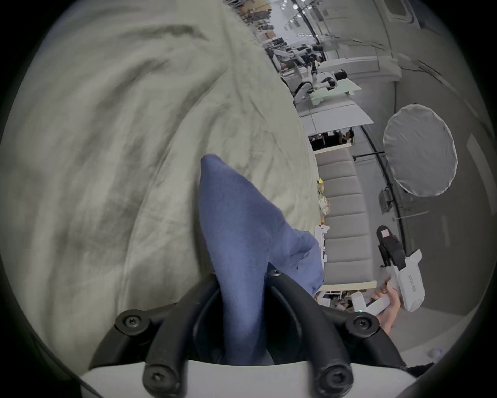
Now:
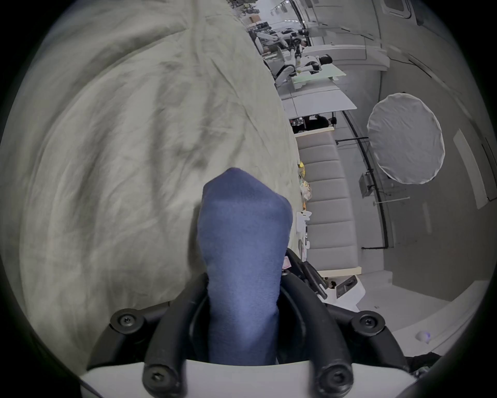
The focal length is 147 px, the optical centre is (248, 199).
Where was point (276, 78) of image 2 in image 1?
[294, 95]
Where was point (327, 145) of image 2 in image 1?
[345, 161]
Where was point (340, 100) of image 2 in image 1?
[357, 115]
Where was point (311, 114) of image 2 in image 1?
[330, 130]
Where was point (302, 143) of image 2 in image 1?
[321, 160]
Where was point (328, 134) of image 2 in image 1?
[345, 150]
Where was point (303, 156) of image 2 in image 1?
[322, 172]
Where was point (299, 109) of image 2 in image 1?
[317, 125]
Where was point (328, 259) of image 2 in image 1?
[344, 272]
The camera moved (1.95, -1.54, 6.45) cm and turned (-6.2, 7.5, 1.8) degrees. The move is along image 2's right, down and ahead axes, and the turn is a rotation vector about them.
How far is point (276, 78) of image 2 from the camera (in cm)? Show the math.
In image 1: (294, 95)
Lens distortion: too large to triangulate
Estimated depth ≈ 214.7 cm
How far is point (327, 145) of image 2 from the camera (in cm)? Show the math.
In image 1: (345, 161)
Lens distortion: too large to triangulate
Estimated depth ≈ 103.6 cm
